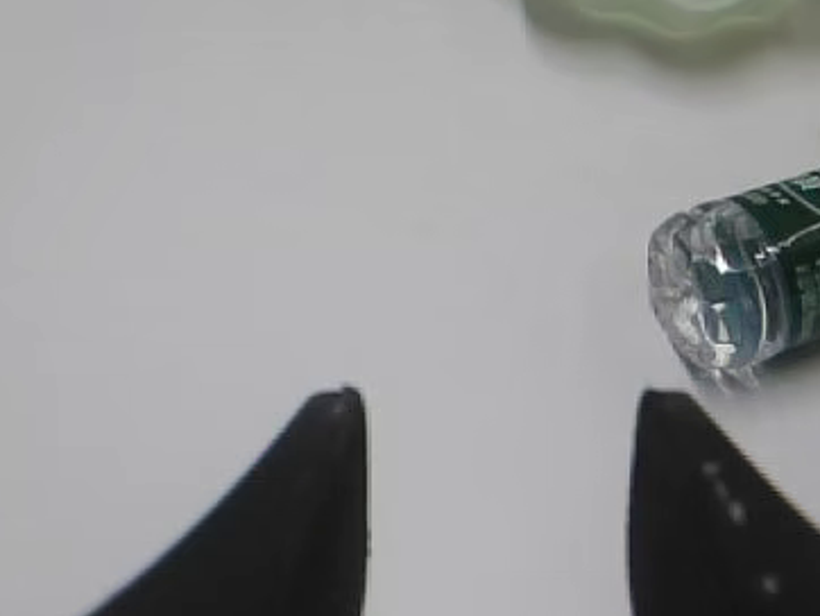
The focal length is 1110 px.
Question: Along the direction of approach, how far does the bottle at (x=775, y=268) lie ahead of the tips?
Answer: 8.9 in

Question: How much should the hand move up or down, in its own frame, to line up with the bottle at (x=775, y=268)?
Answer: 3.3 in down

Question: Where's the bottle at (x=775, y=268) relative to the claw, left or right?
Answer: right

